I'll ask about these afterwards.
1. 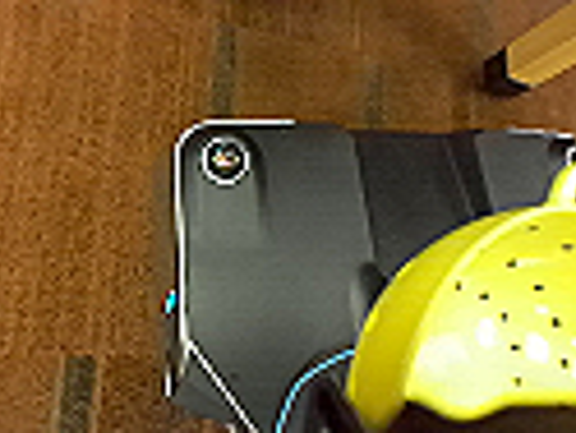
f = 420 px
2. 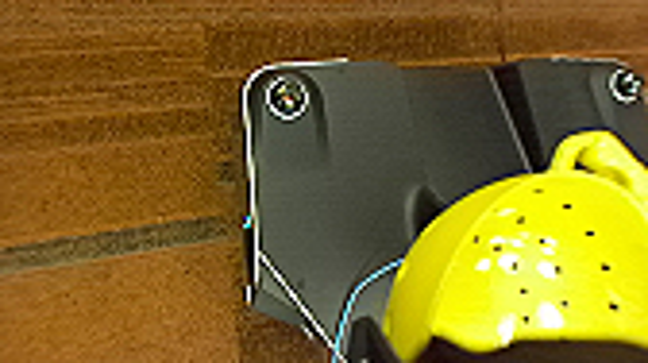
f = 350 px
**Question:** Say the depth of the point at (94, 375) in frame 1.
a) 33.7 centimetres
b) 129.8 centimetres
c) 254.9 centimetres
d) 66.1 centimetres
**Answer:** d)

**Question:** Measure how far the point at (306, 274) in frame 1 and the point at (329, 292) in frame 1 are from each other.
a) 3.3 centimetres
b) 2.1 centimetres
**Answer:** a)

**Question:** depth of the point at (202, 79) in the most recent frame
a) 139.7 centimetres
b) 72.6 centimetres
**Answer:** b)

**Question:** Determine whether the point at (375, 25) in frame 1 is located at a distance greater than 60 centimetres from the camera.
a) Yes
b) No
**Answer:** a)

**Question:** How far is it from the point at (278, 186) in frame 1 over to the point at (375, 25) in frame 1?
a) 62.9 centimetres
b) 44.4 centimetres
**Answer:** a)

